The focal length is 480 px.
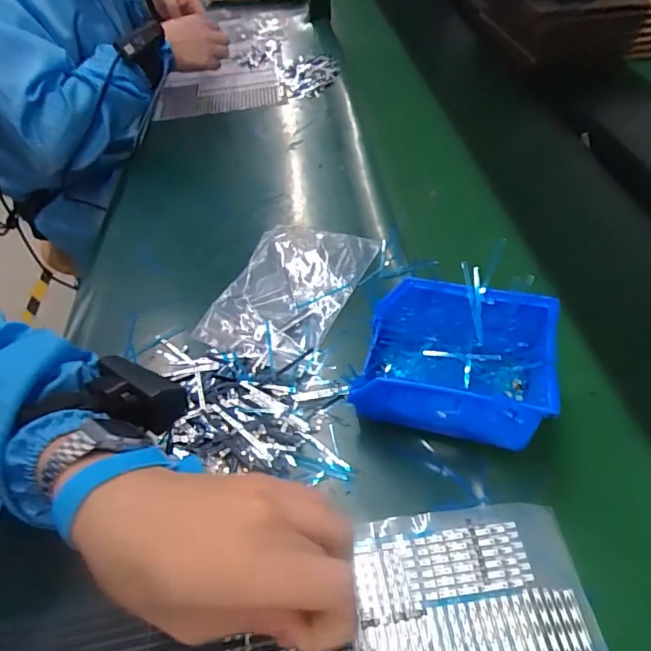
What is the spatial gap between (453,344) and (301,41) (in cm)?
89.0

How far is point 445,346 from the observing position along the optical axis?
40.4 cm

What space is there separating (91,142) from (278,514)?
669mm

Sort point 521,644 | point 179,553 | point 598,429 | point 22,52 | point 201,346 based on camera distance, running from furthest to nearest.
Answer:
point 22,52
point 201,346
point 598,429
point 521,644
point 179,553

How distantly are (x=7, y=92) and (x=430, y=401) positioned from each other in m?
0.665

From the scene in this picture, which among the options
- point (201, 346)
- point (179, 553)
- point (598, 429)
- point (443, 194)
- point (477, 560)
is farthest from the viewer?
point (443, 194)

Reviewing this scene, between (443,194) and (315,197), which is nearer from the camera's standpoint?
(315,197)

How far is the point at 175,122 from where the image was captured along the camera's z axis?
0.823m

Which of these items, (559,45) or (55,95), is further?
(559,45)

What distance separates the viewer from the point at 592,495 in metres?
0.355

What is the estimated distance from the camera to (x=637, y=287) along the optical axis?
56.1 centimetres

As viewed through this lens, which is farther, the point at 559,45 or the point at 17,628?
the point at 559,45

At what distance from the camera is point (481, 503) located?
1.104 ft

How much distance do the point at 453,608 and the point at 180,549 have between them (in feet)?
0.595

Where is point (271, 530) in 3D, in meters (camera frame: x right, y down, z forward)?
(-0.024, 0.091, 0.213)

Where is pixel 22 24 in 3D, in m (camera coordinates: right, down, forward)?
(-0.397, -0.394, 0.631)

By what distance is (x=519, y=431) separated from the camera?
0.338m

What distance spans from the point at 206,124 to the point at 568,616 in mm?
808

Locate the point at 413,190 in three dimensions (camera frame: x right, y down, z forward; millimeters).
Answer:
(153, -235, 837)

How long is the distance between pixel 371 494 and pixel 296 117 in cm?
63.4

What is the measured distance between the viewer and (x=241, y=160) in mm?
695

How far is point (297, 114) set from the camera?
0.788 metres

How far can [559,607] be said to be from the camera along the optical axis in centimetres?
28.9
